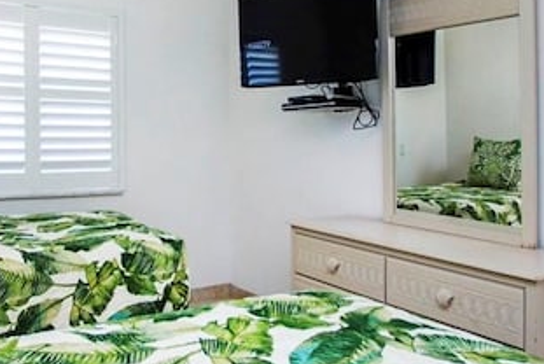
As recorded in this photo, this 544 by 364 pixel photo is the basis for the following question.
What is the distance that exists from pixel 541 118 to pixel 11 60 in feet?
9.45

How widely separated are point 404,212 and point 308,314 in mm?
1655

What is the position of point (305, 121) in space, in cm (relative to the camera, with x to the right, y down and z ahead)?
(20, -40, 363)

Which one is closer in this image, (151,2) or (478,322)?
(478,322)

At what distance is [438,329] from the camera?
1437mm

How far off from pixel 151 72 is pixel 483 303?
262 centimetres

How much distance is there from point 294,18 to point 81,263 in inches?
76.1

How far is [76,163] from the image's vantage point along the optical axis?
3.44 metres

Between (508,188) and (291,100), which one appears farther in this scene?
(291,100)

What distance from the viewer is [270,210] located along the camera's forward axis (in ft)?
12.9

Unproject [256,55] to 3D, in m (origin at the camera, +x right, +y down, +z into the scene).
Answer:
(-0.11, -0.81, 3.43)

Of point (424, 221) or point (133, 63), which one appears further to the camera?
point (133, 63)

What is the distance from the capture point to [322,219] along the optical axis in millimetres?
3206

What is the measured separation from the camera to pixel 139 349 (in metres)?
1.21

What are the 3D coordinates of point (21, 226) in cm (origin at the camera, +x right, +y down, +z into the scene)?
(-127, 23, 253)

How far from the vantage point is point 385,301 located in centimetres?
258

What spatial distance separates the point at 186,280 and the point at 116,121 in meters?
1.68

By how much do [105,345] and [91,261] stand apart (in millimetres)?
975

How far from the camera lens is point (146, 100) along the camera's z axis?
377 centimetres

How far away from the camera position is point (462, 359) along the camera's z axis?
1.23 metres

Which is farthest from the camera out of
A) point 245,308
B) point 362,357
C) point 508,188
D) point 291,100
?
point 291,100

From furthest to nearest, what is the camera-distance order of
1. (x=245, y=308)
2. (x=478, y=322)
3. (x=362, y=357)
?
(x=478, y=322) → (x=245, y=308) → (x=362, y=357)

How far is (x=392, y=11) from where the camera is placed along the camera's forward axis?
3010 mm
